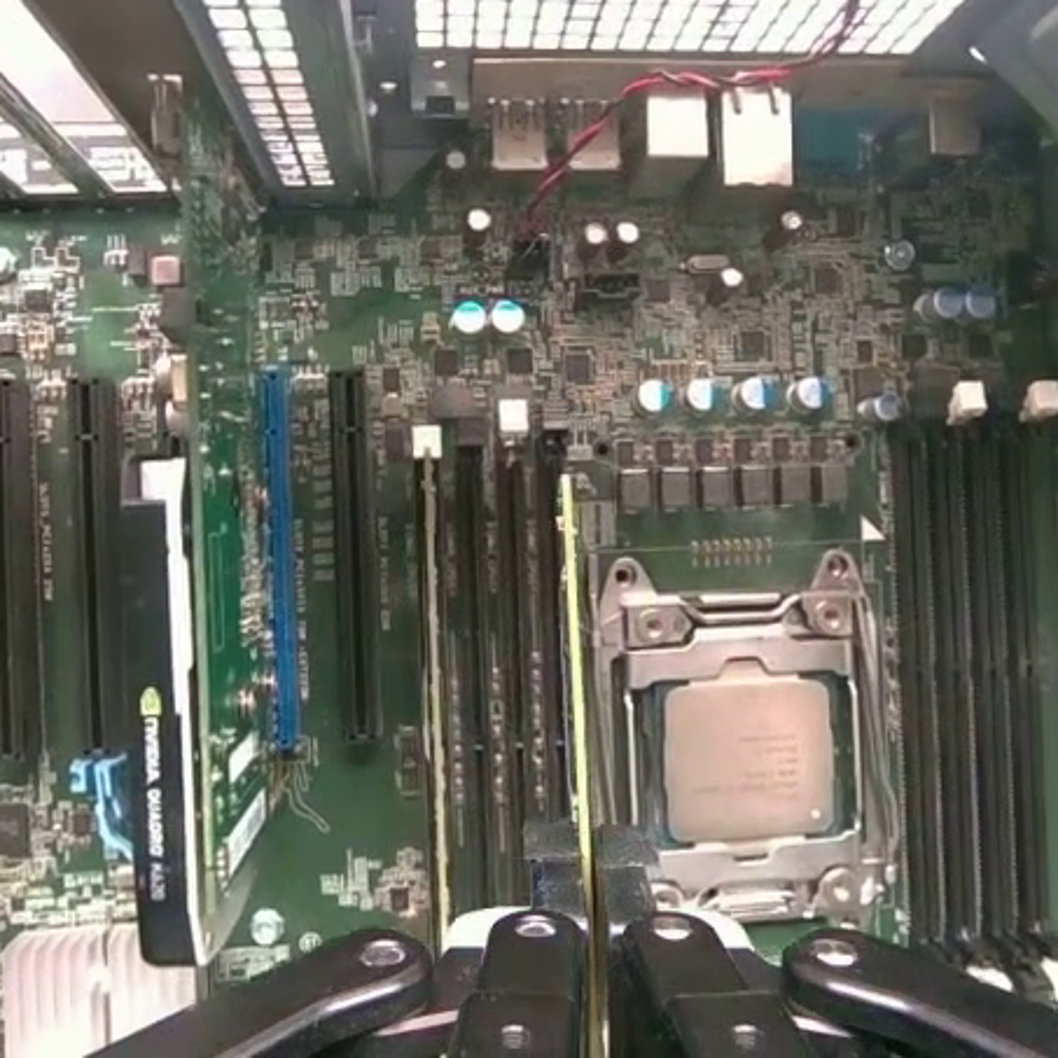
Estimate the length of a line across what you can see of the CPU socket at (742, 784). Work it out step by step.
Actual size: about 8.2 cm
Opposite edges: (737, 595), (747, 919)
Size in the image = sqrt((747 - 737)^2 + (919 - 595)^2) = 324 px
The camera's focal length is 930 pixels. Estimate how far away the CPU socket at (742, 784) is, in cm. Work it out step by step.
Depth = focal length * actual size / size in the image = 930 * 8.2 / 324 = 23.5 cm
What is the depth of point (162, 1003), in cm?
21.4
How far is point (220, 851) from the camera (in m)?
0.163
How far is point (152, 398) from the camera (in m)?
0.226
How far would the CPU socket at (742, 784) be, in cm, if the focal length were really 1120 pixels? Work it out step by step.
Depth = focal length * actual size / size in the image = 1120 * 8.2 / 324 = 28.3 cm
